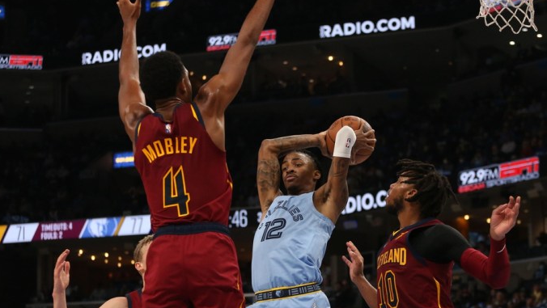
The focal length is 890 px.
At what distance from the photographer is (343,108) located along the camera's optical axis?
32.8 metres

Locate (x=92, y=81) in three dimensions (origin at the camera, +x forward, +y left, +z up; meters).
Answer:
(36.79, 7.46, 3.00)

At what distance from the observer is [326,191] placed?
5966 mm

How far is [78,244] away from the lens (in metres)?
32.7

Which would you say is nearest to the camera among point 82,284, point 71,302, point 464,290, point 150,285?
point 150,285

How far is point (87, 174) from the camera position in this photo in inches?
1299

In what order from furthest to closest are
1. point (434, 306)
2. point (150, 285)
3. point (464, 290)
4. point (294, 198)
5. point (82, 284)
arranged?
point (82, 284), point (464, 290), point (294, 198), point (434, 306), point (150, 285)

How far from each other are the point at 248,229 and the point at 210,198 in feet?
82.0

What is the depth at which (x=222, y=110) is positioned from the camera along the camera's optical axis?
4444 mm

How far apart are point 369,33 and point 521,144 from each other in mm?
8545

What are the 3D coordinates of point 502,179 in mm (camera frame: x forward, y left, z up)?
(22556, -5816, -659)

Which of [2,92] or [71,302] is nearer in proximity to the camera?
[71,302]

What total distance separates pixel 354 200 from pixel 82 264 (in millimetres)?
14819

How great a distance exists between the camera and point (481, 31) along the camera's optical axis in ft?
100

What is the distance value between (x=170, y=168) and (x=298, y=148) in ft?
5.72

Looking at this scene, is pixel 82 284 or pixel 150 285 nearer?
pixel 150 285

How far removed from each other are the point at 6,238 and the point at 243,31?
88.3 ft

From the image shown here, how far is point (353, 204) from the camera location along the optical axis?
25450mm

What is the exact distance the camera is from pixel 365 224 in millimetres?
29649

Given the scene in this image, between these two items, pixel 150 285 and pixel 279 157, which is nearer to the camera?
pixel 150 285

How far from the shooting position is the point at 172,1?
122ft

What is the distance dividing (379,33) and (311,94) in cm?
370

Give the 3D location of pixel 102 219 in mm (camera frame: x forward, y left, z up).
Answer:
(29321, 5616, -2151)
